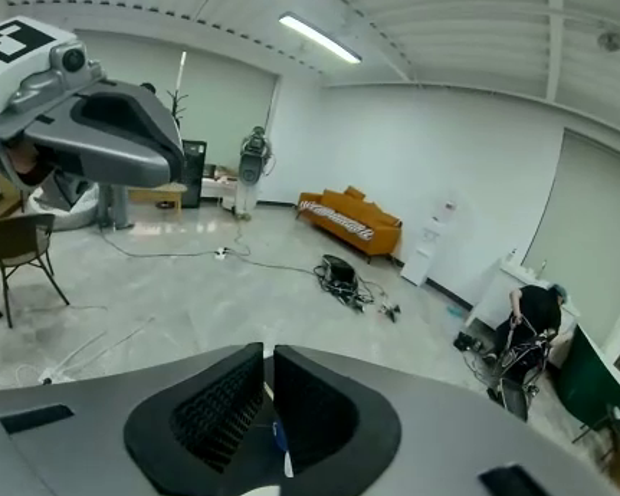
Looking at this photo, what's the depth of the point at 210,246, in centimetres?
roughly 202.9 cm

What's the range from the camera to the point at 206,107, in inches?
roughly 106.1 in

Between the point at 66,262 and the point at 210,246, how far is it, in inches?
roughly 51.7 in

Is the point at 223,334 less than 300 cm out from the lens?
yes

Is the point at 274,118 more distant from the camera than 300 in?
no

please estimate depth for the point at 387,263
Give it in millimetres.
roughly 3099 mm

